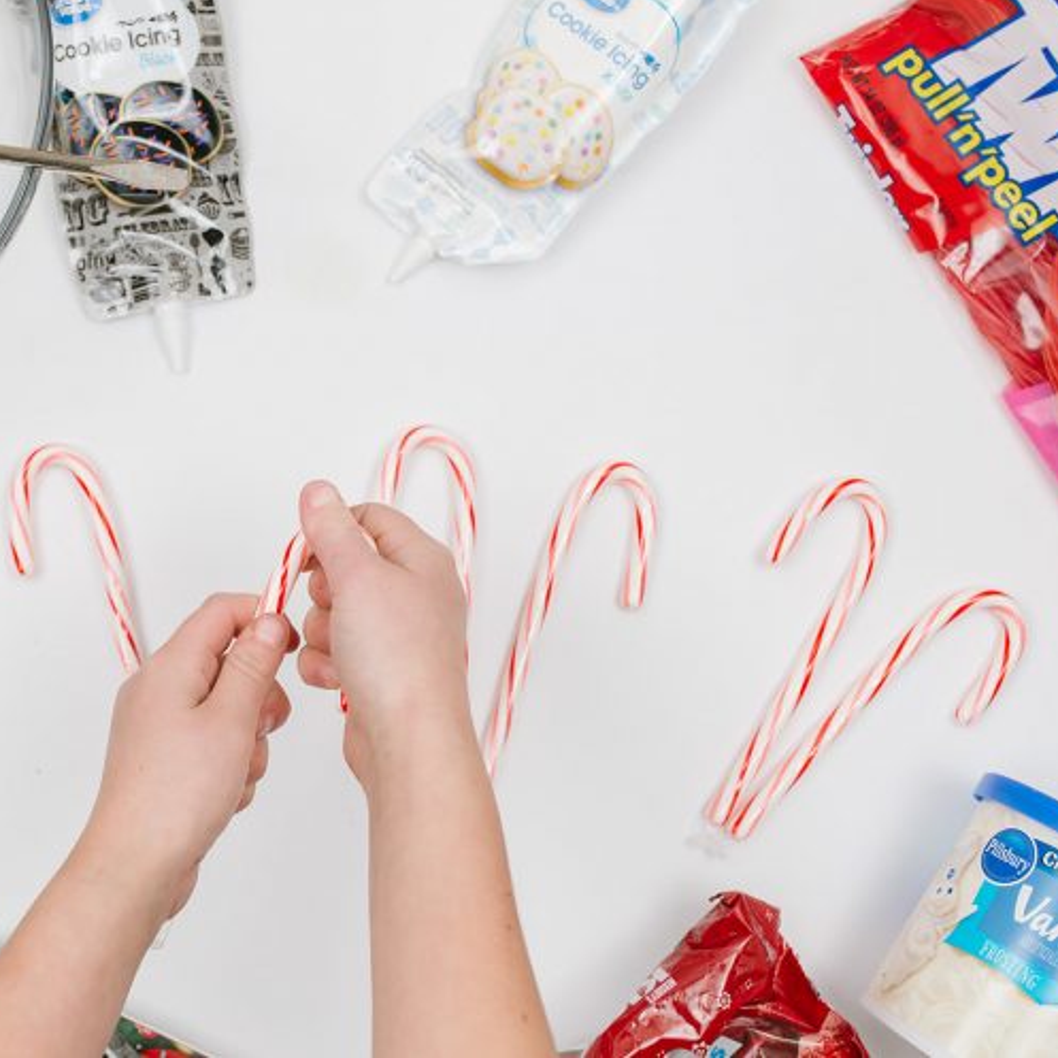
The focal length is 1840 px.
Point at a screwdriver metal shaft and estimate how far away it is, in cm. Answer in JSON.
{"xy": [35, 160], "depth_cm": 62.1}
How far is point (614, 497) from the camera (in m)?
0.718
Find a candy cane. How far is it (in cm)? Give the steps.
Pixel: (816, 639)
Opposite edges: (722, 827), (867, 482)
Apparent span = sqrt((867 - 722)^2 + (827 - 482)^2) = 374 px
Actual span ≈ 14.3 cm
Distance from the camera = focal length * actual span / apparent span = 1840 * 14.3 / 374 = 70.4 cm
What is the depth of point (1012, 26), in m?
0.682
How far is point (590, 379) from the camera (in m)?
0.719
